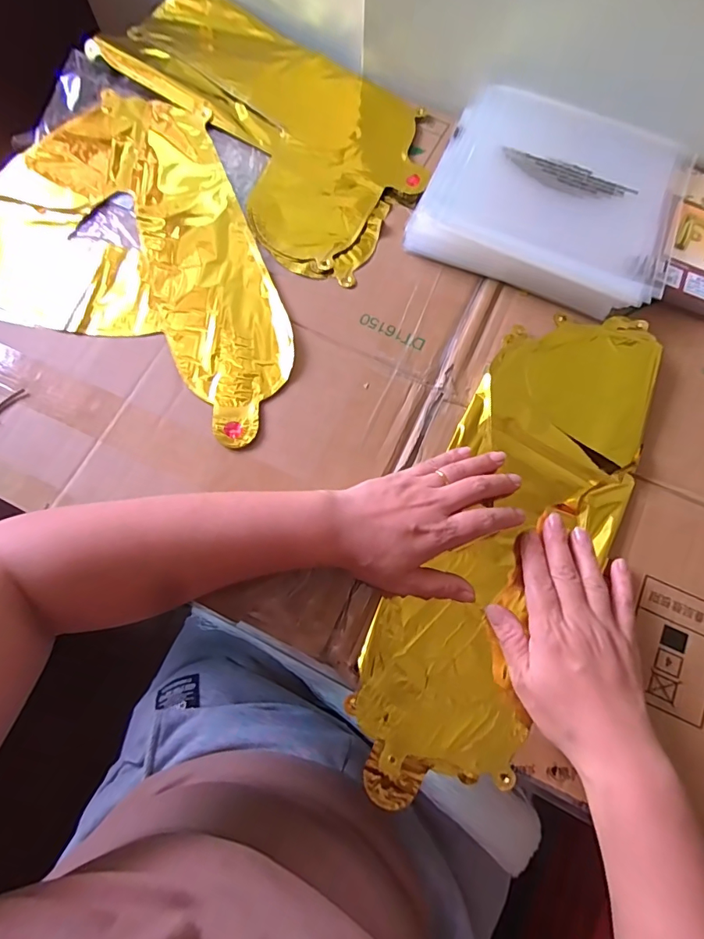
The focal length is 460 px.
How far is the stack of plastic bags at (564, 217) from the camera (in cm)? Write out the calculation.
Opposite edges: (437, 164), (671, 249)
Real span: about 24.7 cm
Apparent span = sqrt((671 - 437)^2 + (249 - 164)^2) = 249 px
Depth = focal length * real span / apparent span = 460 * 24.7 / 249 = 45.6 cm
